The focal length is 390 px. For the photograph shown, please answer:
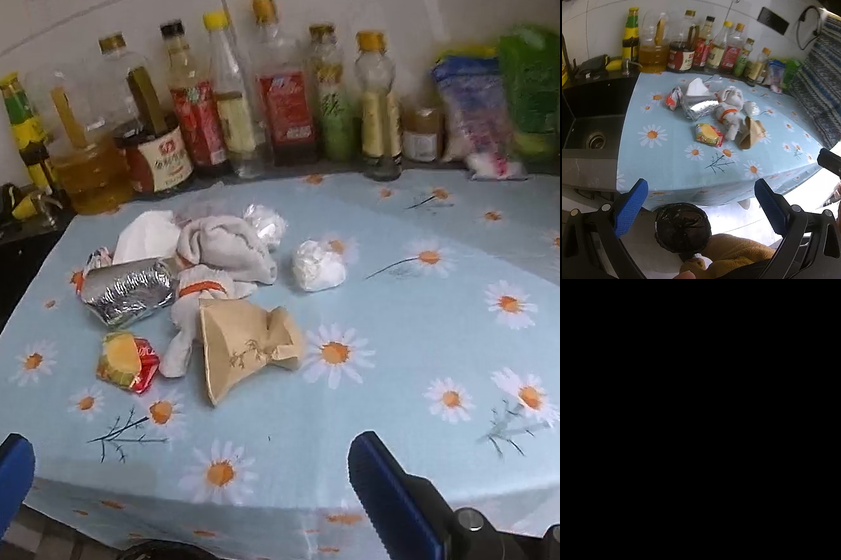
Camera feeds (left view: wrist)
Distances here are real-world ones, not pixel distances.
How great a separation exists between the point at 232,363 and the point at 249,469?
7.5 centimetres

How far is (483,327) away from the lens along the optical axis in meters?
0.312

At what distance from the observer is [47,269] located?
0.462 meters

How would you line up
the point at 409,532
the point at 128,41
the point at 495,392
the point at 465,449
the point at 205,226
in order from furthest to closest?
the point at 128,41 → the point at 205,226 → the point at 495,392 → the point at 465,449 → the point at 409,532

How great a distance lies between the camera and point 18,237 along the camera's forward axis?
21.99 inches

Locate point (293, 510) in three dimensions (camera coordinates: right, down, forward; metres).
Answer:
(0.016, 0.149, 0.225)

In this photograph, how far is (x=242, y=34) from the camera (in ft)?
1.577

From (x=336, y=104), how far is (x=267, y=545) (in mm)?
540

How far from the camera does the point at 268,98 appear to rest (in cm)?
49.9

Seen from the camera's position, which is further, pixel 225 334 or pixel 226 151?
pixel 226 151

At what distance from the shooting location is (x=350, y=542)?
0.288 m

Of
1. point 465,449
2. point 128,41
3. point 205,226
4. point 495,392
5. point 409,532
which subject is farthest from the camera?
point 128,41

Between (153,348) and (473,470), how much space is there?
289mm

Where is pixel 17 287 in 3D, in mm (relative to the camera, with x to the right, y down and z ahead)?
(-495, 2, 625)

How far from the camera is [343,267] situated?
353 millimetres

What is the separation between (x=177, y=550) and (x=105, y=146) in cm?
64.2

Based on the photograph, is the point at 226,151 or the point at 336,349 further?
the point at 226,151

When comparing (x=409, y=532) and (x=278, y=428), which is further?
(x=278, y=428)

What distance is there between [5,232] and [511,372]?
783 millimetres

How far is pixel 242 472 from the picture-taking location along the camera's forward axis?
0.799 feet

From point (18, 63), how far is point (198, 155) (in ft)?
1.173

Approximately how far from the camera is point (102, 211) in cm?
55.7

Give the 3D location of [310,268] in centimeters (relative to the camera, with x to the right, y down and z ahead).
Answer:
(2.6, -1.0, 34.3)
